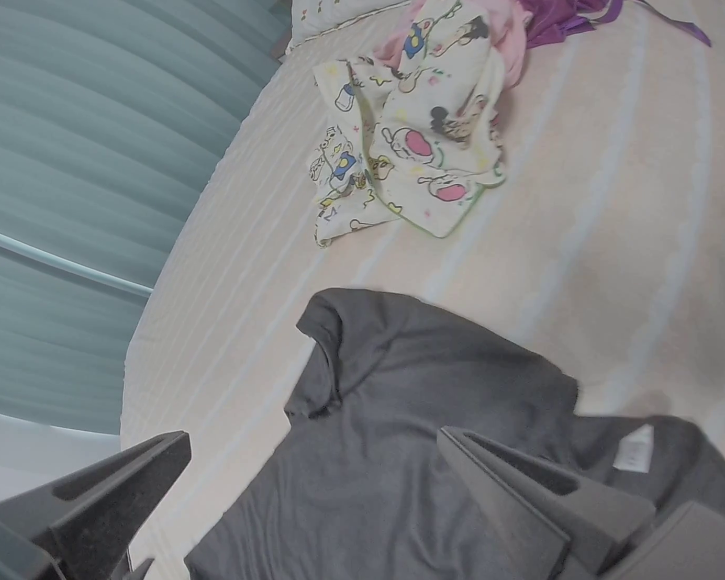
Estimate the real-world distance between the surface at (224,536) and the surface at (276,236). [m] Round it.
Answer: Around 0.46 m.
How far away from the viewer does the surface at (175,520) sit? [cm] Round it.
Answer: Around 34 cm.
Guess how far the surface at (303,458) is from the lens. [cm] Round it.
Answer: Around 24 cm.
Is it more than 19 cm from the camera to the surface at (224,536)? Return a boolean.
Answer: True
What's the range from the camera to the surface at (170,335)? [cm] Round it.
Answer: Around 63 cm.
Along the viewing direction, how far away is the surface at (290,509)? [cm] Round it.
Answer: Around 23 cm.
